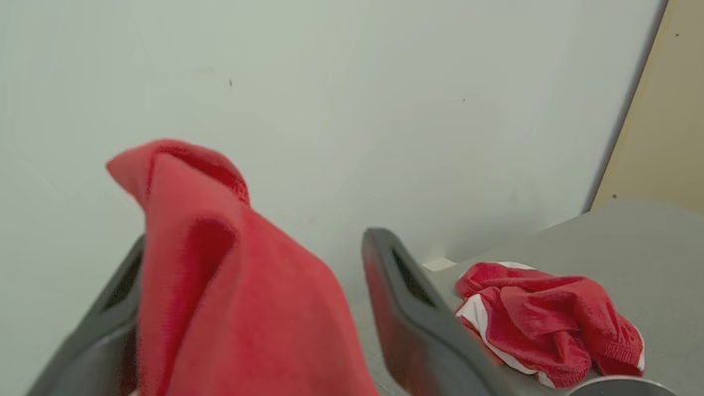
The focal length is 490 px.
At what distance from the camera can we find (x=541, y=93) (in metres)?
1.24

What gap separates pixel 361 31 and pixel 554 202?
3.304 ft

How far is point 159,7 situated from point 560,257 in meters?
0.73

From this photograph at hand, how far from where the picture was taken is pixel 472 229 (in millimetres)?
1262

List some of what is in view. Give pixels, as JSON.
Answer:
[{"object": "jersey", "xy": [234, 363]}]

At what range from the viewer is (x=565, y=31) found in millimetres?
1208

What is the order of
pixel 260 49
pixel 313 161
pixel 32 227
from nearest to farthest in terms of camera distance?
pixel 32 227, pixel 260 49, pixel 313 161

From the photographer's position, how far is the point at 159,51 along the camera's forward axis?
55.3 cm

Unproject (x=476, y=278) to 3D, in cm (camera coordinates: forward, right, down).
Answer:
(71.2, 16.9, 11.3)

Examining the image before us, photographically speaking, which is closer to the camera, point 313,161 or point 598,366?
point 598,366

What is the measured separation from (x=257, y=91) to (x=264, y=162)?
111 millimetres

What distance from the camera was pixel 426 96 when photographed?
941 millimetres

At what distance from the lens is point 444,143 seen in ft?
3.41

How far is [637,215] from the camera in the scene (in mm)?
1039

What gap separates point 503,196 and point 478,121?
0.28m

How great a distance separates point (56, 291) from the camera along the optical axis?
555mm

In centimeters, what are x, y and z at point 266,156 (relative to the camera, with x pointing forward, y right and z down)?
(72.5, -12.9, -6.3)

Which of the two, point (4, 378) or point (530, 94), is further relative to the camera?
point (530, 94)
